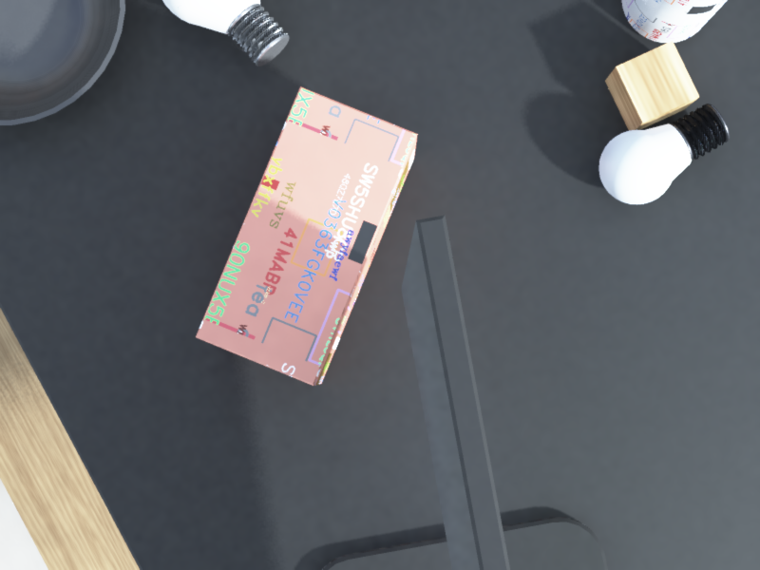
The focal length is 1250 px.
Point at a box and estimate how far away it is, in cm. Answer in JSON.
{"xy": [309, 237], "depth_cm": 65.2}
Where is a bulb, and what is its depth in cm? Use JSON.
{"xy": [658, 155], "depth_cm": 69.2}
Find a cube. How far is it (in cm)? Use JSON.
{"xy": [652, 86], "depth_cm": 70.0}
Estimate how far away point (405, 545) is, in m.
0.711
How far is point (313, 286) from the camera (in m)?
0.650
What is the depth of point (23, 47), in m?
0.734
